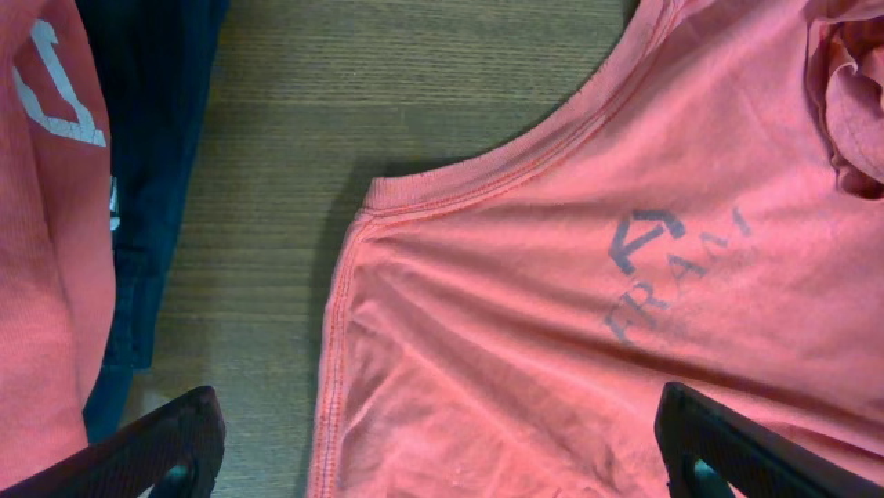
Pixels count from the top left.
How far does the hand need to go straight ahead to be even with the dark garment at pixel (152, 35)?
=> About 11.7 cm
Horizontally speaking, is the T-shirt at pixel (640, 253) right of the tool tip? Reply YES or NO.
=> YES
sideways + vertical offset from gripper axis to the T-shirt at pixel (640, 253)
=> Right 10.3 cm / down 3.2 cm
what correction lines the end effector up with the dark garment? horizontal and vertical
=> Left 11.0 cm / up 7.1 cm
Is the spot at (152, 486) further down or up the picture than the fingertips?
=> Down
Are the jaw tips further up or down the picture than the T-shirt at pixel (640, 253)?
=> Down
